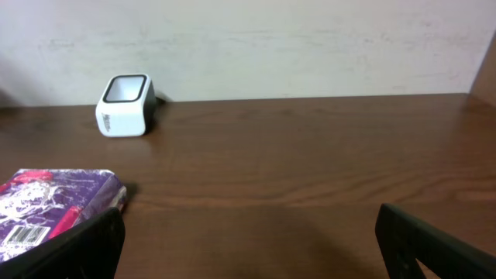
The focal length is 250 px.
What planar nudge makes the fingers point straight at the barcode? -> left 19.8 centimeters, then down 10.1 centimeters
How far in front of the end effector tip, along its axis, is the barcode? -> about 9.4 centimeters
